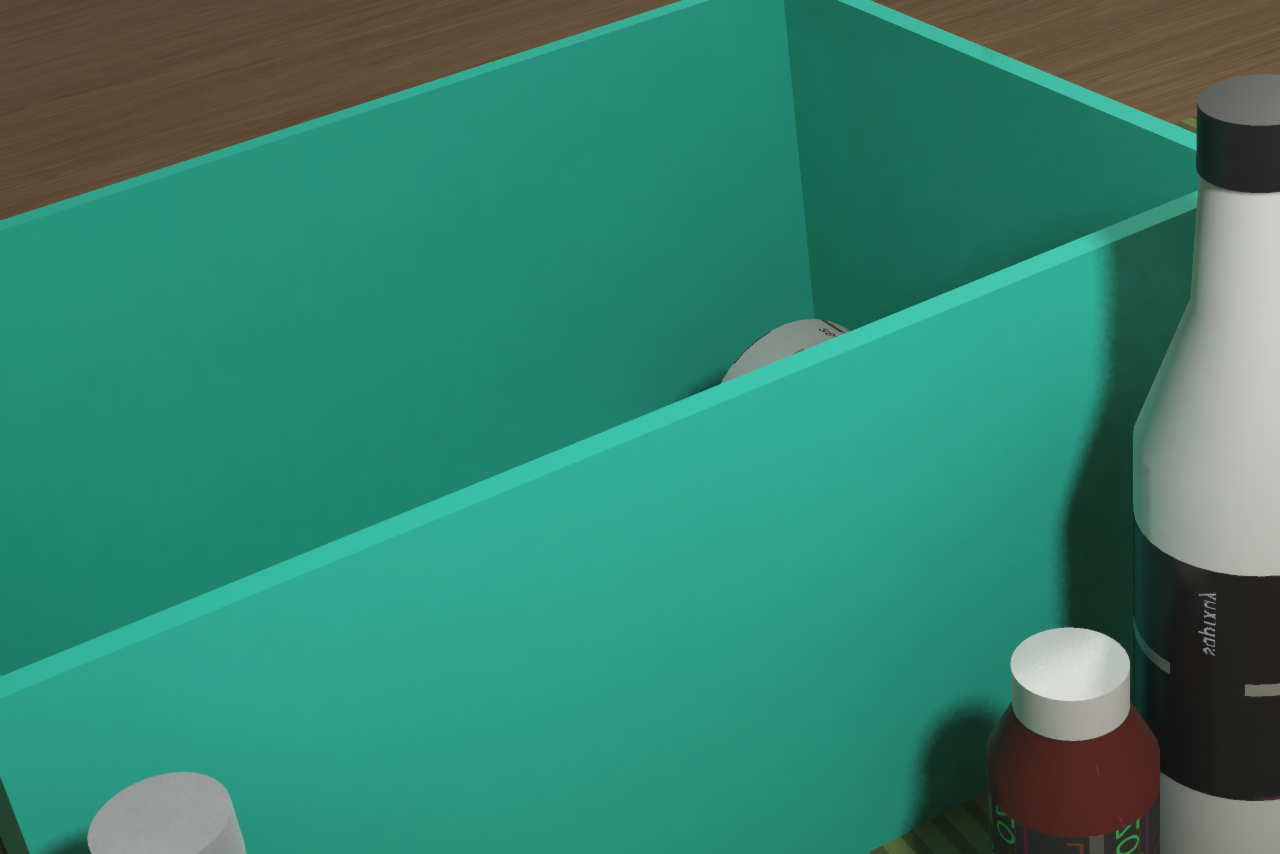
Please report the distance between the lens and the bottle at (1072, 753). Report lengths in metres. 0.518m.
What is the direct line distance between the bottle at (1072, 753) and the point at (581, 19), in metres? 3.324m.
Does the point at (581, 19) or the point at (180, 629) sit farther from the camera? The point at (581, 19).
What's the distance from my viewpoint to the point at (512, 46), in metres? 3.657m.
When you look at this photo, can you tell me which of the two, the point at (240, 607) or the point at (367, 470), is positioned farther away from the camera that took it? The point at (367, 470).
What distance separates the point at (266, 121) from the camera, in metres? 3.501m.
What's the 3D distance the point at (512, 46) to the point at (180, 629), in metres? 3.282m.
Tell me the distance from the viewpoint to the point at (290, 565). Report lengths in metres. 0.474m.
